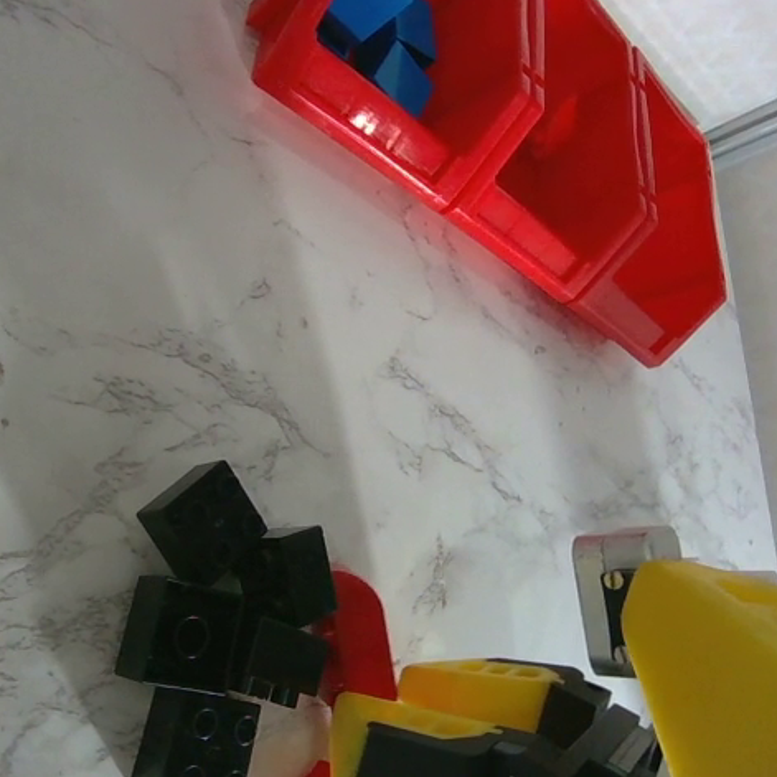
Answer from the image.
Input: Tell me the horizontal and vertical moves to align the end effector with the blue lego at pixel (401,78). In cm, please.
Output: right 4.8 / up 4.9
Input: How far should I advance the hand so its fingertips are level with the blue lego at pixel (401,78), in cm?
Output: 29.1
